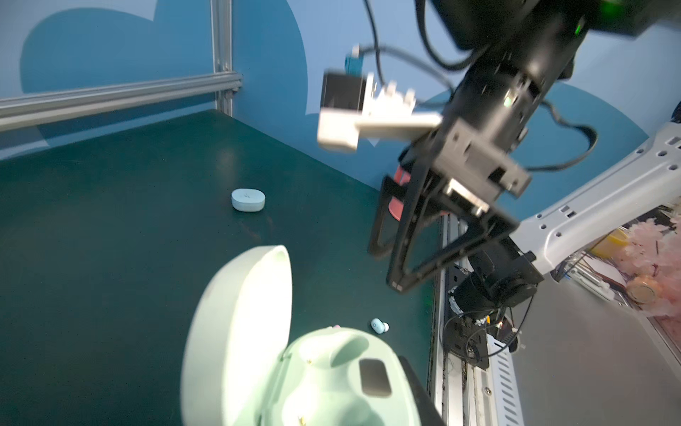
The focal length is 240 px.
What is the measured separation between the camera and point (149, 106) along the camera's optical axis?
0.514 metres

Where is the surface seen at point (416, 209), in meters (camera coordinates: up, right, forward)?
(0.012, 0.051, 0.152)

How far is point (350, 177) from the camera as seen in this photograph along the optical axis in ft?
2.070

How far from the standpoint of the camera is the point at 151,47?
0.476 metres

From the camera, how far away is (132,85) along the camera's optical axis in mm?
463

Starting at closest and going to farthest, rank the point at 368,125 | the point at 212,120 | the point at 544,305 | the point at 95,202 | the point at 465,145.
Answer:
the point at 465,145, the point at 368,125, the point at 95,202, the point at 544,305, the point at 212,120

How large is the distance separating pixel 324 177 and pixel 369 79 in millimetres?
438

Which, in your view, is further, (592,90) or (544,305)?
(544,305)

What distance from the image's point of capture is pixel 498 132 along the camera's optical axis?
0.538 feet

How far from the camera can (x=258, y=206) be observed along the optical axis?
0.436 meters

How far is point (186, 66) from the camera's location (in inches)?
21.74

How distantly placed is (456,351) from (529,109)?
31.6 centimetres

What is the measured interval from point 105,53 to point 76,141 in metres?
0.155

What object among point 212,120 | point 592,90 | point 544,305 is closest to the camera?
point 592,90

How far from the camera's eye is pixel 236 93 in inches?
26.33

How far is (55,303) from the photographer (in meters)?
0.262

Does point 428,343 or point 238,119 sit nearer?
point 428,343

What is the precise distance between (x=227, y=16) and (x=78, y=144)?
40.6 centimetres

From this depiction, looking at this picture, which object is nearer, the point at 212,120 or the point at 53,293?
the point at 53,293

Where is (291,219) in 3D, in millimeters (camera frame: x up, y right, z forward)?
(20, -86, 458)

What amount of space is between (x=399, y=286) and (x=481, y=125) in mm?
119

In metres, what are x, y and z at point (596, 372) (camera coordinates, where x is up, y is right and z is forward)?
(-0.236, 0.469, 0.427)

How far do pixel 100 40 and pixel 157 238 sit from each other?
0.350 meters
